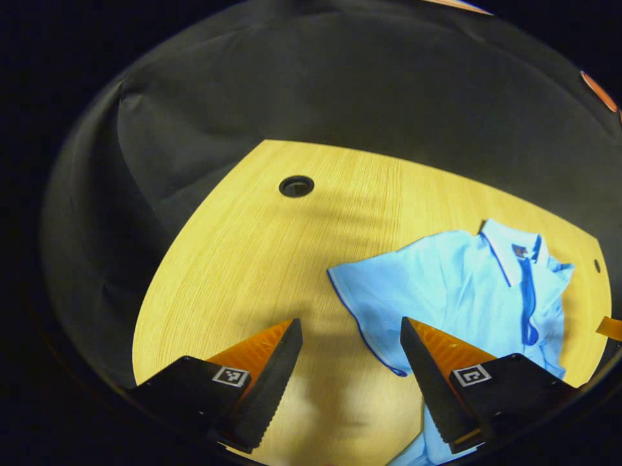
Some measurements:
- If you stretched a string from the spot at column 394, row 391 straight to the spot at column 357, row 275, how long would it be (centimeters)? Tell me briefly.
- 16.5 cm
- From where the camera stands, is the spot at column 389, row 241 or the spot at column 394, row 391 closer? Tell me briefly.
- Closer: the spot at column 394, row 391
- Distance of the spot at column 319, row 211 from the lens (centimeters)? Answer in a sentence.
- The spot at column 319, row 211 sits about 30.4 cm away.
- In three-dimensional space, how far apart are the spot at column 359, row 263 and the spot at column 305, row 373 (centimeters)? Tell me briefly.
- About 16.1 cm.
